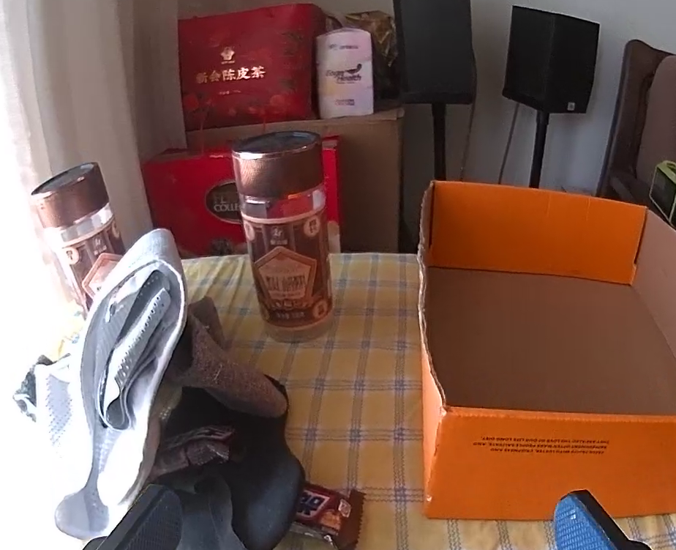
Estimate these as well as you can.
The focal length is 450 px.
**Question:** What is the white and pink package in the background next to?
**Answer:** It is next to a red gift bag or box with Chinese writing on it.

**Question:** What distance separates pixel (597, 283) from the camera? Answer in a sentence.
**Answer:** Seen from the camera, pixel (597, 283) lies at a depth of 16.7 inches.

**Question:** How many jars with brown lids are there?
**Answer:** There are two jars with brown lids.

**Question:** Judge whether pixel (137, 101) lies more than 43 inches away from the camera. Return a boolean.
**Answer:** False

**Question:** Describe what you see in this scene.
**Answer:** A table with a checked cloth holds an open orange cardboard box, jars with brown lids, and a pile of grey and dark fabric items with a wrapped snack nearby. Behind it are red gift packages, a white and pink package, and black speakers on stands. The tips of a gripper show at the bottom edge.

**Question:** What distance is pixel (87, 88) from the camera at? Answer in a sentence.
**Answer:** The z-distance from the camera to pixel (87, 88) is 19.4 inches.

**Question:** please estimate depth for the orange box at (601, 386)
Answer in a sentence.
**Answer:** The camera depth at the orange box at (601, 386) is 11.8 inches.

